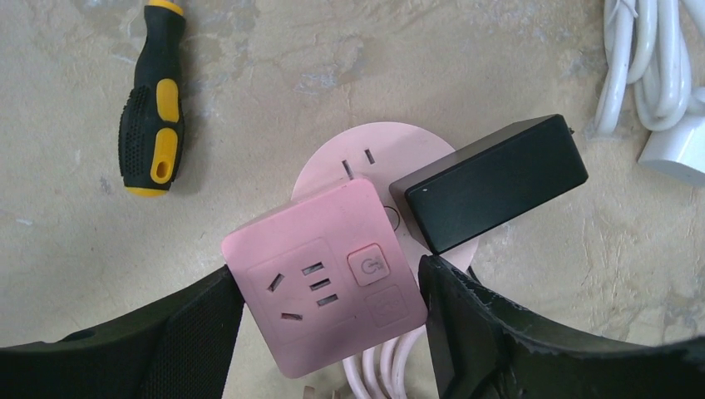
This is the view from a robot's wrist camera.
Input: is the spot at pixel (327, 341) nearer to camera compared to the round pink socket at (366, 153)
Output: yep
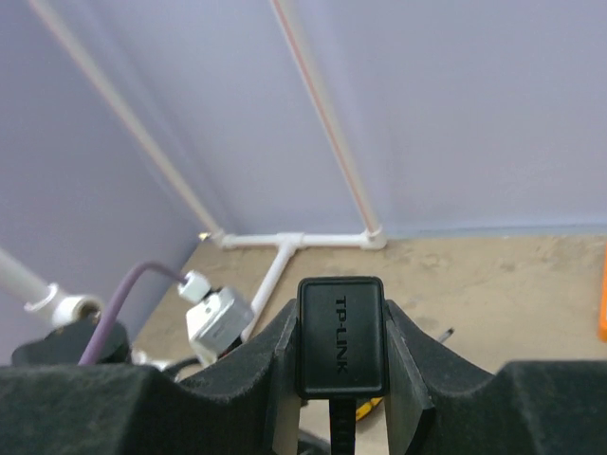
Input: is the spot at pixel (149, 288) nearer to camera compared to the black plug at (340, 351)
Output: nope
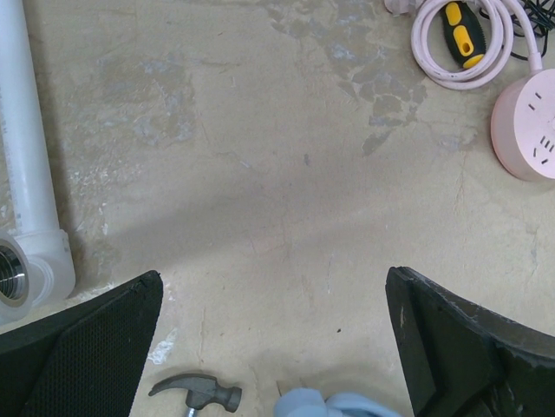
Input: is the white pipe at (17, 130) nearer to camera compared to the round pink socket at (547, 124)
Output: yep
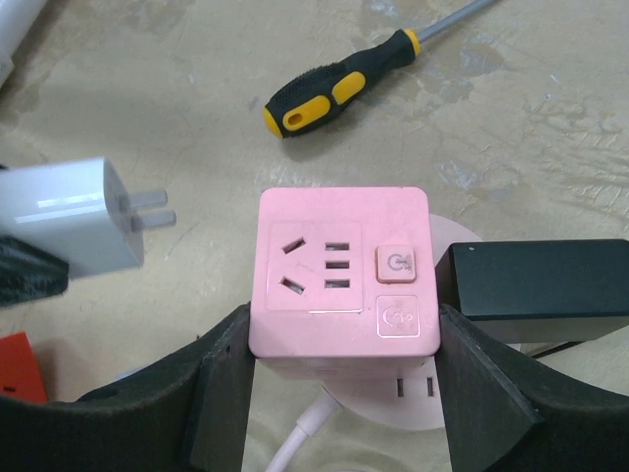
Input: is the black adapter at (546, 278) nearer to camera compared to the spot at pixel (113, 123)
Output: yep
